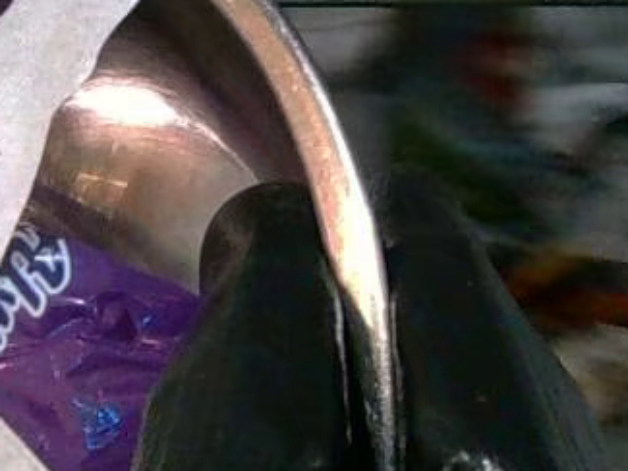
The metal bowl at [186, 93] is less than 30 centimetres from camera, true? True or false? True.
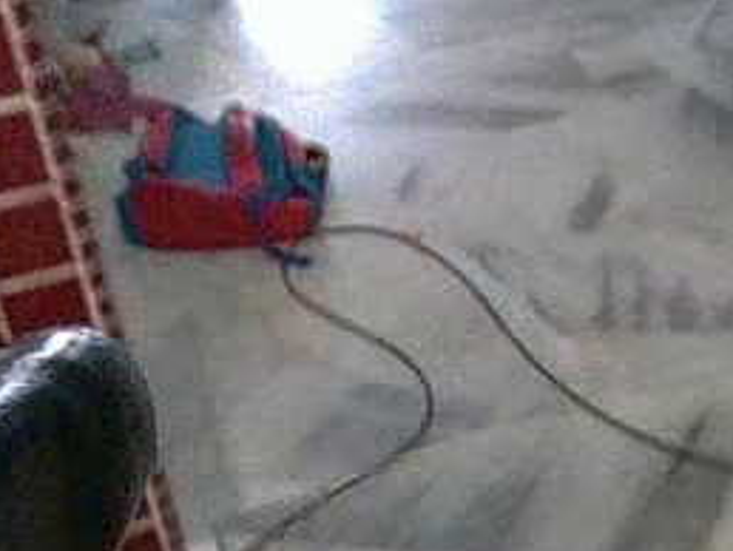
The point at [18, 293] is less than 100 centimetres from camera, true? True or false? True.
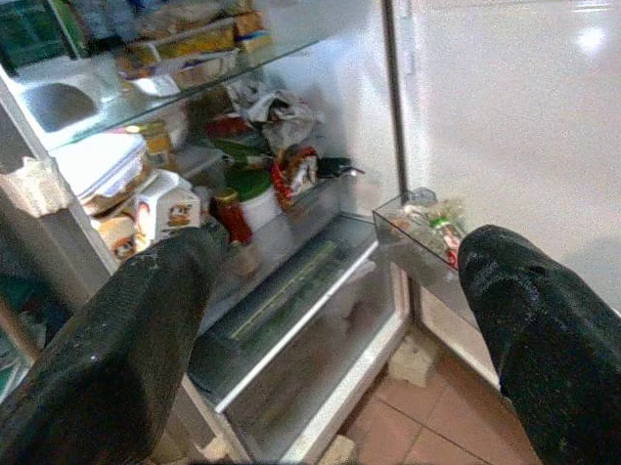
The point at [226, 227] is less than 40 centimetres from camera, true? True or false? False.
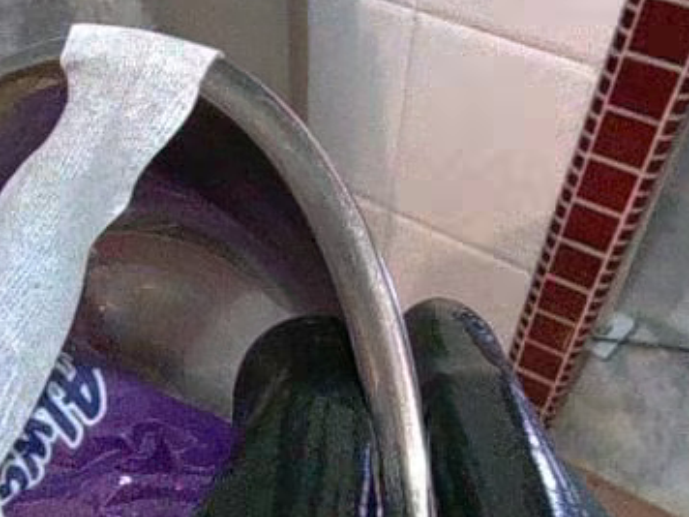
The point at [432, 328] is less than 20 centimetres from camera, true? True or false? True.
